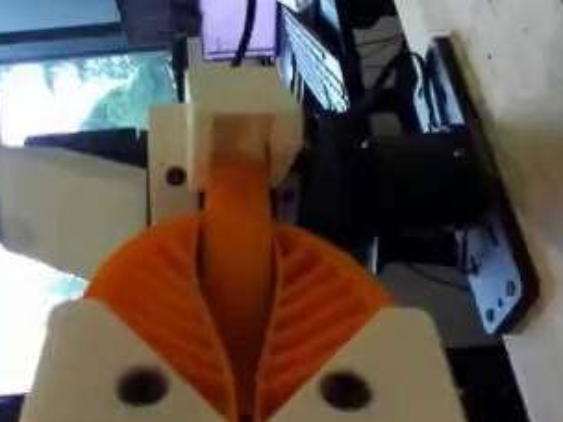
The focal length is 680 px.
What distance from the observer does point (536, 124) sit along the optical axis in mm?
371

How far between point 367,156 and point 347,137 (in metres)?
0.017

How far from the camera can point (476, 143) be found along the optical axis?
1.422 feet

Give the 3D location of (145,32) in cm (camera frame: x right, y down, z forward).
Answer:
(-49.1, -64.4, 240.0)

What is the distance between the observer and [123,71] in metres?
3.426

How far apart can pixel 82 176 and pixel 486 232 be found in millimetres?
248

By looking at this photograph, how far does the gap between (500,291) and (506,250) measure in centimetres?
2.8

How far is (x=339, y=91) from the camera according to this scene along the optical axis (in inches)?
32.00

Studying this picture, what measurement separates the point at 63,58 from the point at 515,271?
338.3 centimetres

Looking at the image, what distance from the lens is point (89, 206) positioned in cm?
31.5

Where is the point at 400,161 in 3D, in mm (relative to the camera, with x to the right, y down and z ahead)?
(74, -31, 433)

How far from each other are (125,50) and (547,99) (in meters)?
3.302

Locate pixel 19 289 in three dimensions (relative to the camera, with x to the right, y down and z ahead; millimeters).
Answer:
(-1029, 309, 2585)

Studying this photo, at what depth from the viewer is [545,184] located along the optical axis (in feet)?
1.209

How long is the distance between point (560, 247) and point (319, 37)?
0.596 metres

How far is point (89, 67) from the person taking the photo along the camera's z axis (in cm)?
342.5

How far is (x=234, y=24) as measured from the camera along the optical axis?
215.0 cm

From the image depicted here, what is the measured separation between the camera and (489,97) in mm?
427
